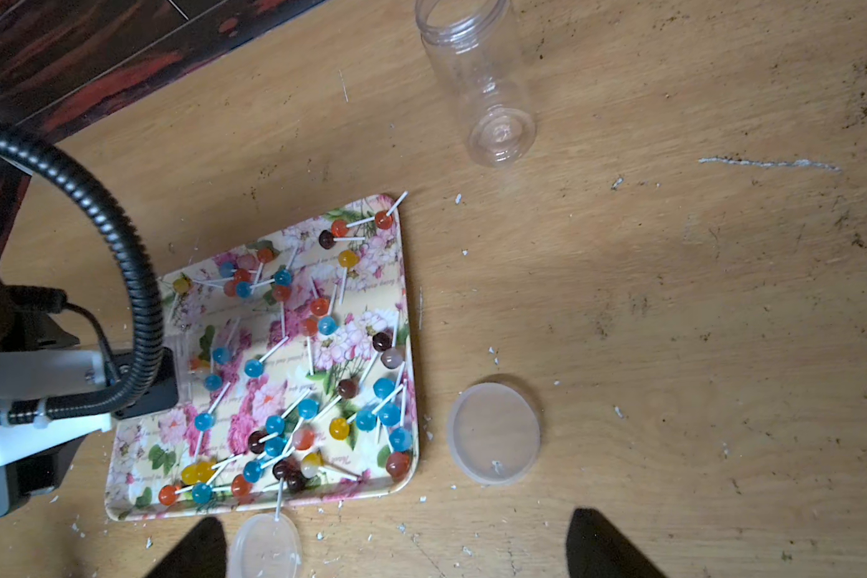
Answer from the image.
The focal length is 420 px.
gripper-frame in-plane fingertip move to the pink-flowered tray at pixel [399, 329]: Right 0.006 meters / down 0.067 meters.
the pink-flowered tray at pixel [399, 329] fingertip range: 0.211 meters.
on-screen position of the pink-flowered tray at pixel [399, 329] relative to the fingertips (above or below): Above.
